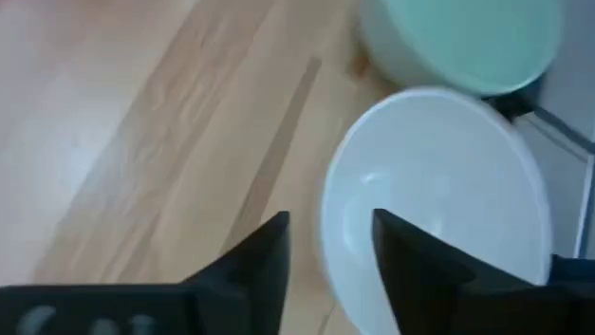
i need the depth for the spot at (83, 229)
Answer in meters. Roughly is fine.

0.18 m.

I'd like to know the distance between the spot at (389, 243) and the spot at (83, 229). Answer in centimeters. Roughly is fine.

17 cm.

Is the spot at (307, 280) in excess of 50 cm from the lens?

No.

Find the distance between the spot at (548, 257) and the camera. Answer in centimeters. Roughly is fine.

18 cm.

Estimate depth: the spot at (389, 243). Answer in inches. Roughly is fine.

3 in.

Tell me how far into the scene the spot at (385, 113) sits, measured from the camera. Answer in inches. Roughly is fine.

7 in.

